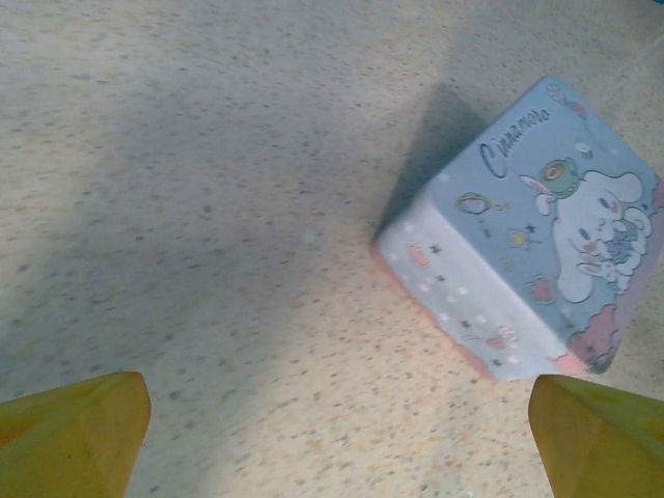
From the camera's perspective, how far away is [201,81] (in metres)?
0.273

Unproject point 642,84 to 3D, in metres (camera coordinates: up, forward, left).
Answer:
(0.197, 0.481, -0.374)

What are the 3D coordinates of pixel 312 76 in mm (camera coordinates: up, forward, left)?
(132, 308, 15)

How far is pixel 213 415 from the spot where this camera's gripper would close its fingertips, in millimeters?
131

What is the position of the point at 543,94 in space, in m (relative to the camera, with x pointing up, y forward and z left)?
(0.102, 0.266, -0.141)

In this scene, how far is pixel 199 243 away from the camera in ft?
0.755

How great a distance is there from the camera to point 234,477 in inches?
7.56

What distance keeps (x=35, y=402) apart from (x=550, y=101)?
12.03 inches

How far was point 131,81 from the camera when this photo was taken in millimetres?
255

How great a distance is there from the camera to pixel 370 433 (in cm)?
22.1

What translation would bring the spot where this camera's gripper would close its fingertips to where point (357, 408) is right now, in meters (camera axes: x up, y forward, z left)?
(-0.055, 0.131, -0.013)

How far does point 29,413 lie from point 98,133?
208 mm

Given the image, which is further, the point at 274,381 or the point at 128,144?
the point at 128,144

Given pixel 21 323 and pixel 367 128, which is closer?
pixel 21 323

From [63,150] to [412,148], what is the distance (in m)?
0.232

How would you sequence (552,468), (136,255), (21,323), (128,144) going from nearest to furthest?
(552,468), (21,323), (136,255), (128,144)

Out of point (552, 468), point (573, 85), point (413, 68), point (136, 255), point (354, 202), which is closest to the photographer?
point (552, 468)

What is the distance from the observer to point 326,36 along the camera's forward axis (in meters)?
0.330

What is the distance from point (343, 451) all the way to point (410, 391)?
5.2 centimetres

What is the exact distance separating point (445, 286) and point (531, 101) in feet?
0.451

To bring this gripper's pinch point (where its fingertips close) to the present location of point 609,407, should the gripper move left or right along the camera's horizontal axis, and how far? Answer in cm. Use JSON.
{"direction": "right", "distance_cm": 4.9}

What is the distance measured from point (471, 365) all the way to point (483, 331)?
41 mm

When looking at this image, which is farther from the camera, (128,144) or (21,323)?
(128,144)

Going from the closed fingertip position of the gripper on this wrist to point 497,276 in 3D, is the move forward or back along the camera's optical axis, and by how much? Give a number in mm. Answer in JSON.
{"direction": "forward", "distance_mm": 103}

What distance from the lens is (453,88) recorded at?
360 mm

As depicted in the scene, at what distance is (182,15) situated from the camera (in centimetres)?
28.9

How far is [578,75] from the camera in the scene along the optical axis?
44.1 cm
